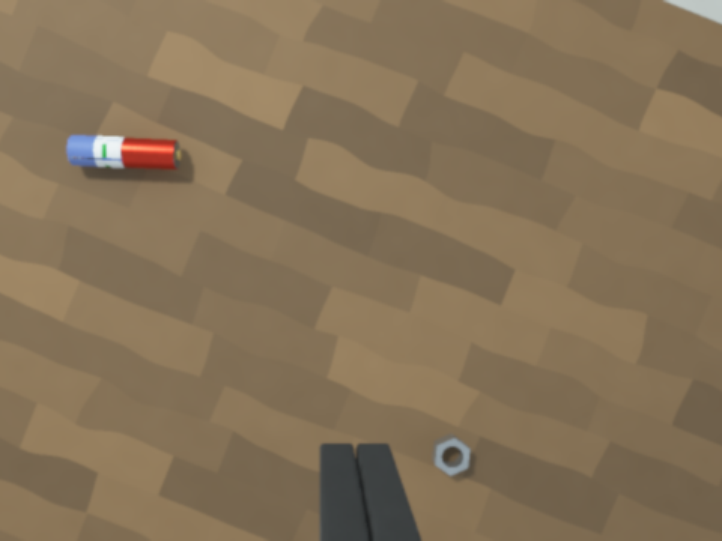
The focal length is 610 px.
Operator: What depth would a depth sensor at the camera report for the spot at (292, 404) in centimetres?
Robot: 30.1 cm
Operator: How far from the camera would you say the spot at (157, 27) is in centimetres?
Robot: 29.4 cm
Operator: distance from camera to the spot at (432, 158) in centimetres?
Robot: 30.3 cm
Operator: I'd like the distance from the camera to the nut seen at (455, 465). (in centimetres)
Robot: 30.1 cm
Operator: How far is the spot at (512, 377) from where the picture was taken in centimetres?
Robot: 30.8 cm
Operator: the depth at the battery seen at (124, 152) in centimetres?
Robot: 28.0 cm
